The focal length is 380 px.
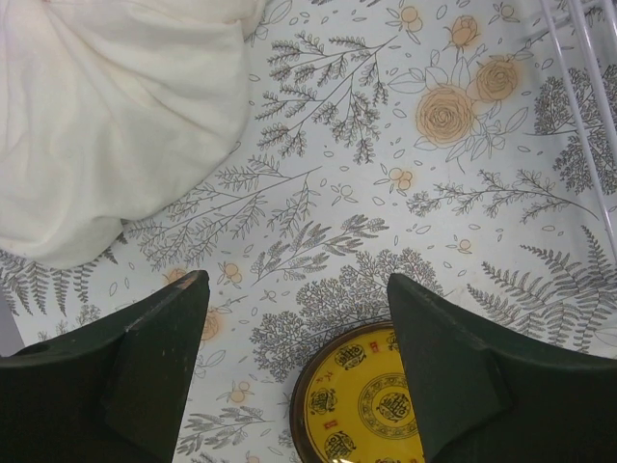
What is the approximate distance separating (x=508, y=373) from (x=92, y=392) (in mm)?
74

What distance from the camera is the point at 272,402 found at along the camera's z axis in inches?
12.10

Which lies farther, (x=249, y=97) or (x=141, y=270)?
(x=141, y=270)

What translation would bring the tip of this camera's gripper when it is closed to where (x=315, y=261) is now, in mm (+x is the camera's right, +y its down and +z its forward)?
(13, 2, 137)

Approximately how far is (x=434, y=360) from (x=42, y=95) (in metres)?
0.279

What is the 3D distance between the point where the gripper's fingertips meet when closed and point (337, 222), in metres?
0.137

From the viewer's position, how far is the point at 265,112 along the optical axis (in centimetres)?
27.3

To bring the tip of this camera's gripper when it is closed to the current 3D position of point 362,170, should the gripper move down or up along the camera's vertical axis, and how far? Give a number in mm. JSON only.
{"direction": "up", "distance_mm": 65}

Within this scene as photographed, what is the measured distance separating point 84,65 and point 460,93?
0.815 ft

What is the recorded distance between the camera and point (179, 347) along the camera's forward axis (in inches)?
4.57

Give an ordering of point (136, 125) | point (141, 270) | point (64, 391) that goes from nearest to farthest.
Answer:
point (64, 391) < point (136, 125) < point (141, 270)

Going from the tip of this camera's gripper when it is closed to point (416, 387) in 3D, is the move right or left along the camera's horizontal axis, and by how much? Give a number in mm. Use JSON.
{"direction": "right", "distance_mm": 37}

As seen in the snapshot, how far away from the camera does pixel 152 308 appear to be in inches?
4.03

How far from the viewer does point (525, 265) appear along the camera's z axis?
27.2 centimetres

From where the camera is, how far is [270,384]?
0.305m

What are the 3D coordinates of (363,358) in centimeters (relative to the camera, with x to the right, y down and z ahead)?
(4.7, 9.2, 28.1)

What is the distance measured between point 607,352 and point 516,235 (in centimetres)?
11.3

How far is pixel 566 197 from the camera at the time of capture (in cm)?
26.3

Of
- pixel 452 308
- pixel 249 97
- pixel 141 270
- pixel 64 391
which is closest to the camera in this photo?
pixel 64 391

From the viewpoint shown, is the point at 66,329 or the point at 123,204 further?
the point at 66,329

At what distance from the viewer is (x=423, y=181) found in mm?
270

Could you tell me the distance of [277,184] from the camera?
0.919 ft

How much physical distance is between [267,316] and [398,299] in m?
0.177

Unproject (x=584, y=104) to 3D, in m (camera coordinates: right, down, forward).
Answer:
(0.192, -0.088, 0.253)

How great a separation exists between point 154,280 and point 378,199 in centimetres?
18.5

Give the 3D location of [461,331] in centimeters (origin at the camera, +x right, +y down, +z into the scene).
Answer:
(3.7, 2.2, 8.7)

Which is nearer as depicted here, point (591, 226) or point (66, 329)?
point (591, 226)
